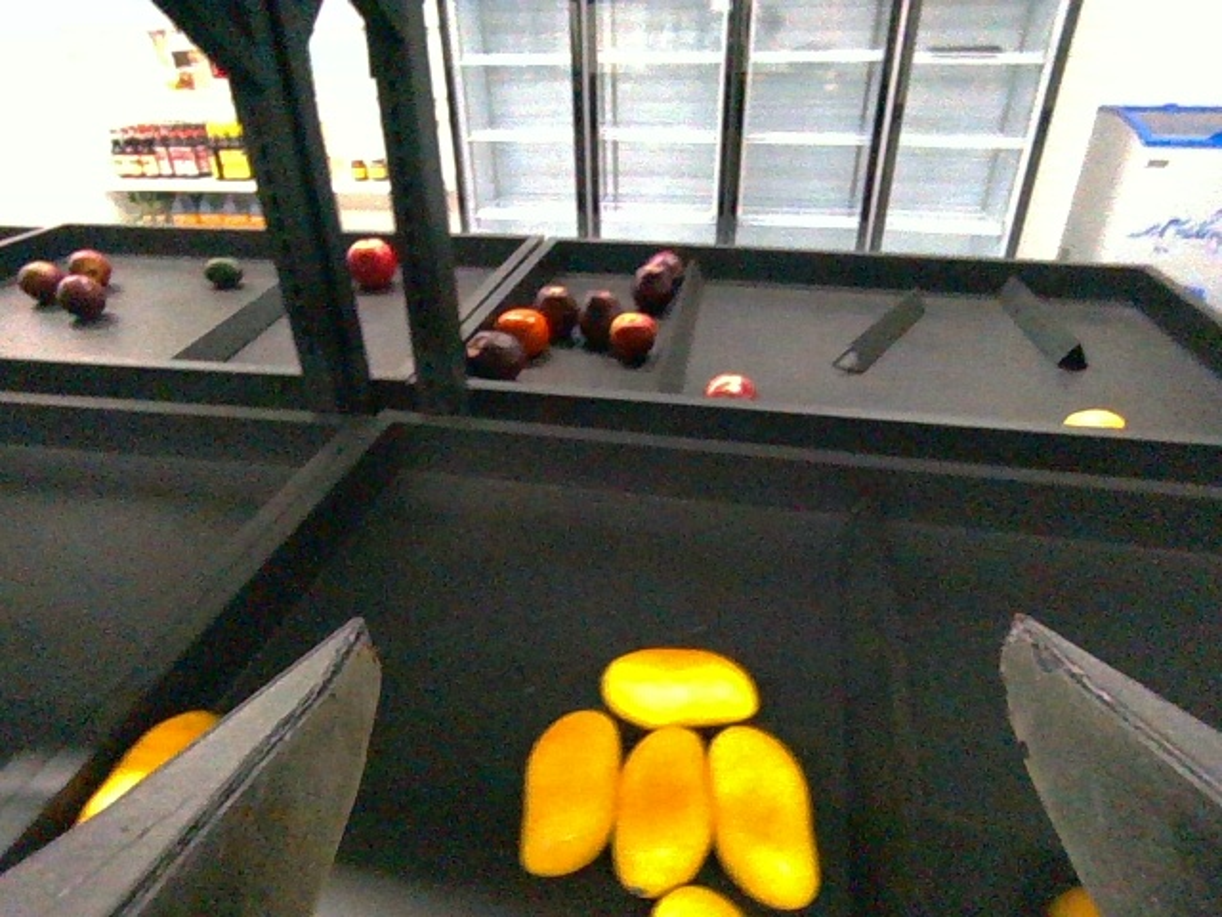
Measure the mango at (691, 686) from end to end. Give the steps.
True span ≈ 11.8 cm
Edges: (602, 690), (754, 684)
Apparent span = √((754 − 602)² + (690 − 684)²) = 152 px
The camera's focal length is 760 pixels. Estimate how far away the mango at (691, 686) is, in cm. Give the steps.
Depth = focal length × true span ÷ apparent span = 760 × 11.8 ÷ 152 = 59.0 cm
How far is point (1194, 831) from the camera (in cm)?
7.1
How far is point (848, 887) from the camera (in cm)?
46.0
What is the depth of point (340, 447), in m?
0.851
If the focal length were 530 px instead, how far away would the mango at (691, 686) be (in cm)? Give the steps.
Depth = focal length × true span ÷ apparent span = 530 × 11.8 ÷ 152 = 41.1 cm
